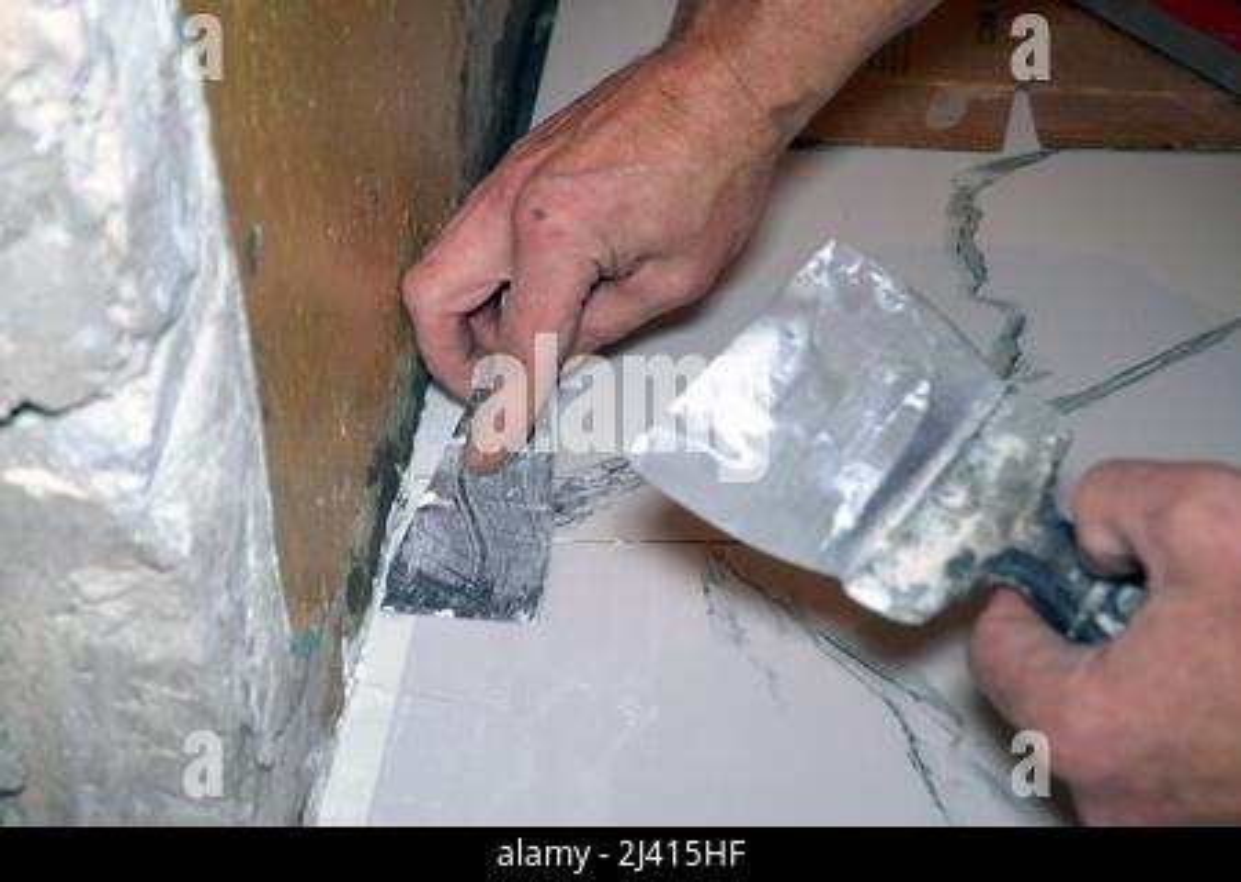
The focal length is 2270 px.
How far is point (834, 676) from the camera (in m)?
0.83
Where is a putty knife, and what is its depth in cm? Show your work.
Position in the image: (878, 453)
Opposite edges: (712, 365), (1143, 596)
Apparent size = √((1143 − 712)² + (596 − 365)²) = 489 px
Physical size ≈ 16.0 cm
Depth = focal length × physical size / apparent size = 2270 × 16.0 / 489 = 74.3 cm
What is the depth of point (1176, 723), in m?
0.69
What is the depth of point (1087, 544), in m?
0.73
